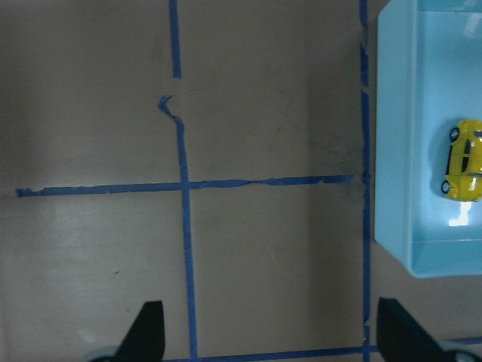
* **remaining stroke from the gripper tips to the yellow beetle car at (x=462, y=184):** 28.2 cm.
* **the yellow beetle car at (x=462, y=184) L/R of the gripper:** Right.
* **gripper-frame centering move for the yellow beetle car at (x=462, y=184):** Right: 26.6 cm and up: 2.8 cm.
